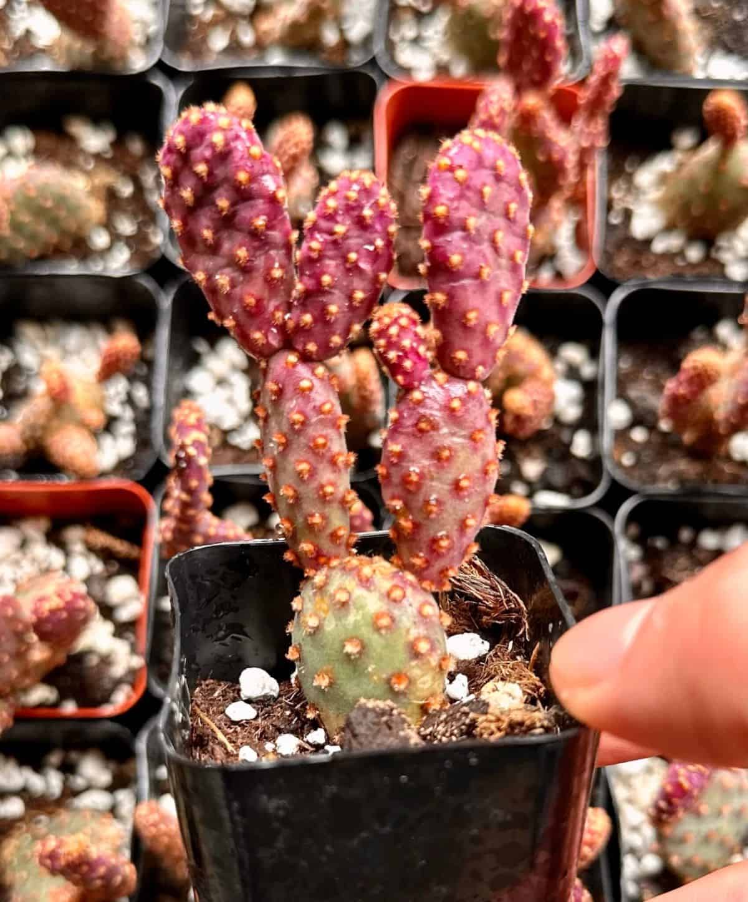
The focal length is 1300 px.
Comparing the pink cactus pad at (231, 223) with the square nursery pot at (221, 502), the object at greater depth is the square nursery pot.
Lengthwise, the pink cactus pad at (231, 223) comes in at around 3.2 centimeters.
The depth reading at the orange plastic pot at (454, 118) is 35.8 centimeters.
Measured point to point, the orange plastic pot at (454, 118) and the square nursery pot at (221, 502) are 12.6 centimeters apart.
